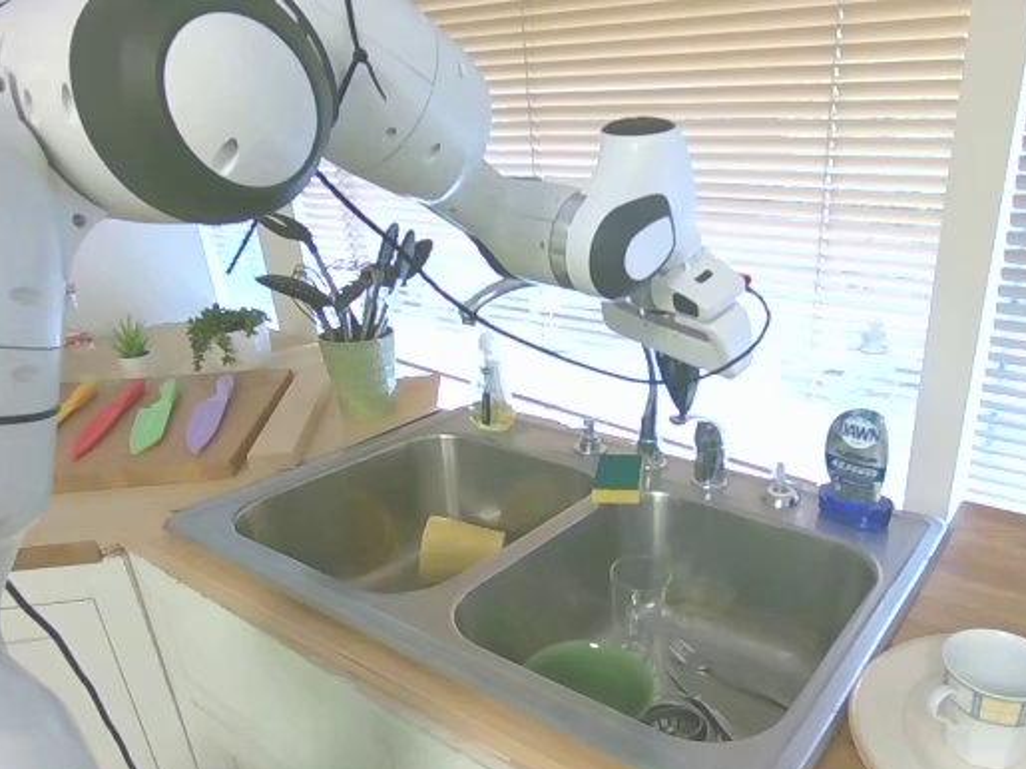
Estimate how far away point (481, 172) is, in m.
0.671
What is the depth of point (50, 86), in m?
0.329
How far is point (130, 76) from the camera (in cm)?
30.5
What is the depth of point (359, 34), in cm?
42.3
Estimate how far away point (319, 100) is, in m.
0.363
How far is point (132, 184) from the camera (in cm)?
33.8
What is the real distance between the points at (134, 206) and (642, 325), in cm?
56.3
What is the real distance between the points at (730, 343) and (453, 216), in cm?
29.2
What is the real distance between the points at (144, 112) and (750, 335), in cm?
58.3
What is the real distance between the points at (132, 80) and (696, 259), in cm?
54.2
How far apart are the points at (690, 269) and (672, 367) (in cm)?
14.2
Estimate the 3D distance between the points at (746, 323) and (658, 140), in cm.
19.9
